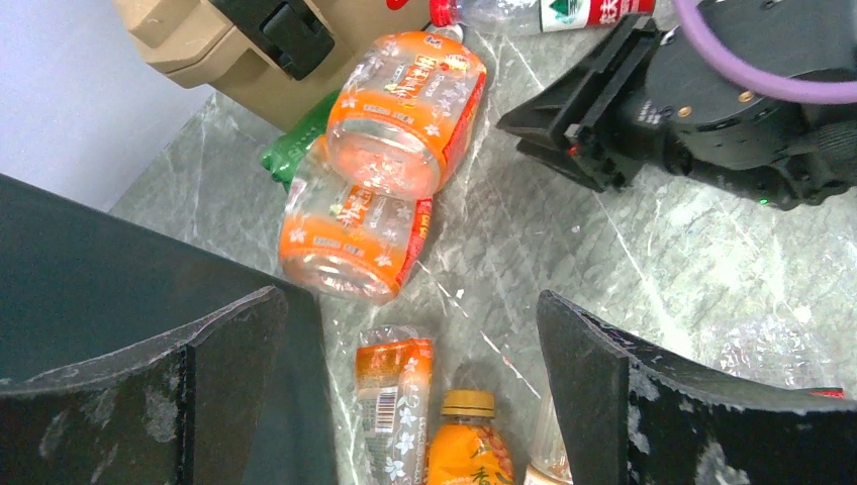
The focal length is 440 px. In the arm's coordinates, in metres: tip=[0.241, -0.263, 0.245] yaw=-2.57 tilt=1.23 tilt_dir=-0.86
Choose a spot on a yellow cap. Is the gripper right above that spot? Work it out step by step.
Yellow cap: pixel (465, 403)
Going straight down, the gripper lands at: (517, 351)
Gap right in the picture ≈ -0.034 m
Gap up in the picture ≈ -0.040 m
Picture right, in the arm's axes = (cos(yaw), sin(yaw)) = (cos(-2.57), sin(-2.57)) = (-0.841, -0.541)
Picture up, in the arm's axes = (-sin(yaw), cos(yaw)) = (0.541, -0.841)
Move = gap right · picture right + gap up · picture up = -0.034 · (-0.841, -0.541) + (-0.040) · (0.541, -0.841) = (0.007, 0.052) m
New position = tip + move = (0.241, -0.263) + (0.007, 0.052) = (0.248, -0.211) m
Length of the move = √(0.007² + 0.052²) = 0.052 m
Lined up (within 0.02 m)? 0.052 ≥ 0.02, so no
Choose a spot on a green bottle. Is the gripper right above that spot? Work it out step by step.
Green bottle: pixel (281, 157)
Going straight down, the gripper lands at: (517, 351)
Gap right in the picture ≈ -0.210 m
Gap up in the picture ≈ 0.182 m
Picture right, in the arm's axes = (cos(yaw), sin(yaw)) = (cos(-2.57), sin(-2.57)) = (-0.841, -0.541)
Picture up, in the arm's axes = (-sin(yaw), cos(yaw)) = (0.541, -0.841)
Move = gap right · picture right + gap up · picture up = -0.210 · (-0.841, -0.541) + 0.182 · (0.541, -0.841) = (0.275, -0.039) m
New position = tip + move = (0.241, -0.263) + (0.275, -0.039) = (0.516, -0.302) m
Length of the move = √(0.275² + (-0.039)²) = 0.278 m
Lined up (within 0.02 m)? 0.278 ≥ 0.02, so no
